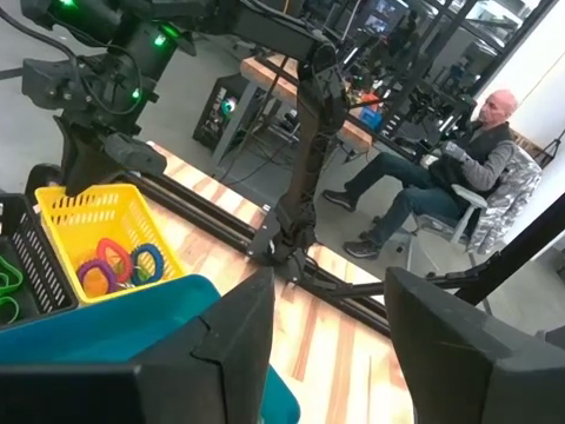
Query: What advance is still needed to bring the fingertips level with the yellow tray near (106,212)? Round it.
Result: 14 inches
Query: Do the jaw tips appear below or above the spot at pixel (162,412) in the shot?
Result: Above
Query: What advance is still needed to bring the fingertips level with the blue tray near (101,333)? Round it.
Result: 8 inches
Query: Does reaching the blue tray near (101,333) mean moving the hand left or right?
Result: Left
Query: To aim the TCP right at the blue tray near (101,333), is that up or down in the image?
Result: Down
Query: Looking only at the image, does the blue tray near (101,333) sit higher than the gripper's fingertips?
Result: No
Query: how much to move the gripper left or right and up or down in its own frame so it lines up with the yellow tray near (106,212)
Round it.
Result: Left: 10 inches, then down: 4 inches
